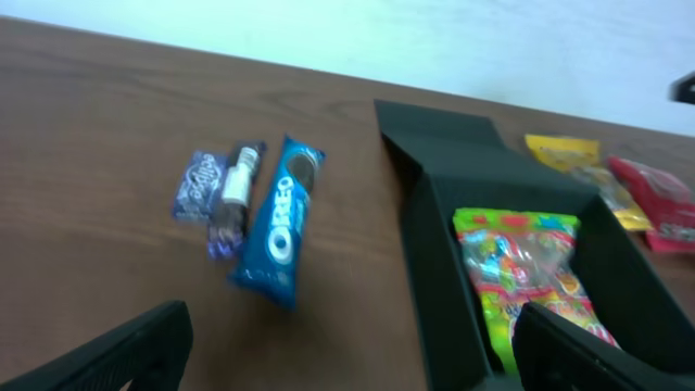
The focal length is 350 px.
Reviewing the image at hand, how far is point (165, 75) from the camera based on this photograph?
1.554 feet

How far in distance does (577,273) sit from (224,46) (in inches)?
22.14

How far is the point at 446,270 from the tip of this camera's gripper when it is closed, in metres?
0.198

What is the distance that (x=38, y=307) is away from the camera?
0.831 feet

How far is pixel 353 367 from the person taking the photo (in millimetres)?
274

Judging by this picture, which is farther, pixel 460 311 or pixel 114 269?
pixel 114 269

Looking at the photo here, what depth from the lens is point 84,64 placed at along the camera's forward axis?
45.2 centimetres

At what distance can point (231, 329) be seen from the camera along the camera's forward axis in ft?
0.895

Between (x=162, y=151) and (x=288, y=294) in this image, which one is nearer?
(x=288, y=294)

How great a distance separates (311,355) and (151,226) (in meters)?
0.183

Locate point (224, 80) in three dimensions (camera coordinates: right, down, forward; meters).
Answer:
(-0.179, -0.163, 0.497)

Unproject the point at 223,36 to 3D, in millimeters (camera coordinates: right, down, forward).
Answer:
(-193, -242, 529)

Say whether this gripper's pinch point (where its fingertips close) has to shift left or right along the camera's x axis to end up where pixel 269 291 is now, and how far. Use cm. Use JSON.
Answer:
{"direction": "left", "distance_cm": 6.2}

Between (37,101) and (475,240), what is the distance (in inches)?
19.74

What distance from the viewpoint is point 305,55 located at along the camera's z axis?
0.559 m

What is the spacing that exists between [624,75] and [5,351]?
2.878 feet

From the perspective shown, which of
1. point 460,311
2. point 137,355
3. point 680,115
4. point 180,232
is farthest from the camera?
point 680,115

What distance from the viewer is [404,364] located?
11.20 inches

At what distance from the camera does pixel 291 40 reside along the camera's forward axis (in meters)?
0.540

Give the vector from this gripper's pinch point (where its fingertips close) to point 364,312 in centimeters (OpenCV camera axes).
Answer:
(1.3, 6.7, 21.2)

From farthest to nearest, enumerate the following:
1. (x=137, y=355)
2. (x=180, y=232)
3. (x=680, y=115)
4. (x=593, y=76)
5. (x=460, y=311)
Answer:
(x=680, y=115), (x=593, y=76), (x=180, y=232), (x=460, y=311), (x=137, y=355)

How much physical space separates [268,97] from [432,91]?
0.943ft

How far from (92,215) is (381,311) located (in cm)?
27.1

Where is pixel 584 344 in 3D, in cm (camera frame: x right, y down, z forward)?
(4.7, 3.0, 6.9)

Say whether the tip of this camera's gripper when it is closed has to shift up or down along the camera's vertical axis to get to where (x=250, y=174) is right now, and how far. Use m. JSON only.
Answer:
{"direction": "up", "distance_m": 0.056}

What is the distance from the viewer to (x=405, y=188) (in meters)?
0.427

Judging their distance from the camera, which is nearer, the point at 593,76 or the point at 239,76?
the point at 239,76
